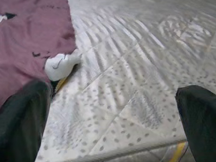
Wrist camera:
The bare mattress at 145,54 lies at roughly 55.8 centimeters from the camera.
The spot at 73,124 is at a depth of 34.2 centimeters.
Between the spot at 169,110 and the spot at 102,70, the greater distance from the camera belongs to the spot at 102,70.
